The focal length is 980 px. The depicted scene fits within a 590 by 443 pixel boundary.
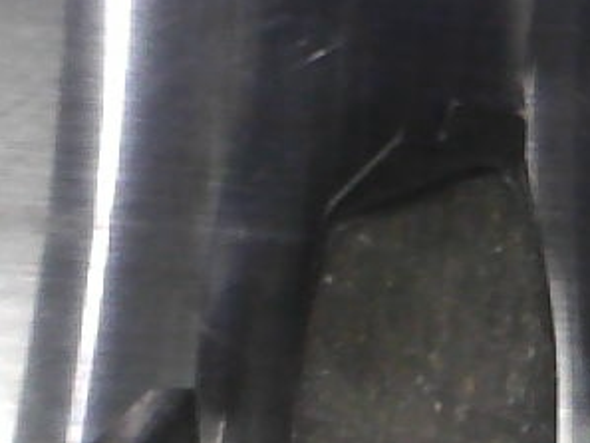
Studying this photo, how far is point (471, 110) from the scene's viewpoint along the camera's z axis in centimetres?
12.8

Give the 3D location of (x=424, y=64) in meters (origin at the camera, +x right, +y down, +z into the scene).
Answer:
(0.017, -0.020, 0.126)

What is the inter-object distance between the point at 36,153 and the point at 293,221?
35 mm

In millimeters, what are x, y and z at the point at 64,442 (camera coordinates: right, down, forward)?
(-32, 31, 145)

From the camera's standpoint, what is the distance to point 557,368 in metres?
0.132

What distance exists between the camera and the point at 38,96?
0.442 ft

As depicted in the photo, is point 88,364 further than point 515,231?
Yes

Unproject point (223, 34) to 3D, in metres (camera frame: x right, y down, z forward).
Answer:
(-0.009, -0.024, 0.129)

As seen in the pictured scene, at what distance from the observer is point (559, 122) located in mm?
126

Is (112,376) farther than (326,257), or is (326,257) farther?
(112,376)

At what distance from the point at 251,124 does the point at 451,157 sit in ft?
0.089

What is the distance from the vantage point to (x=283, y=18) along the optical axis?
0.127m

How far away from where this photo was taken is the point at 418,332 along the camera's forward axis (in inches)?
4.77

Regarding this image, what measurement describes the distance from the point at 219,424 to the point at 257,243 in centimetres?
2.7

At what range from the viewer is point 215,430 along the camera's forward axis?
0.469 ft

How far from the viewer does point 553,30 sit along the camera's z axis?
0.123 metres

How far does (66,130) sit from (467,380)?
0.062 metres

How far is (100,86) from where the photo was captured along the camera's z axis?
133mm

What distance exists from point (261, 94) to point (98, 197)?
2.6cm
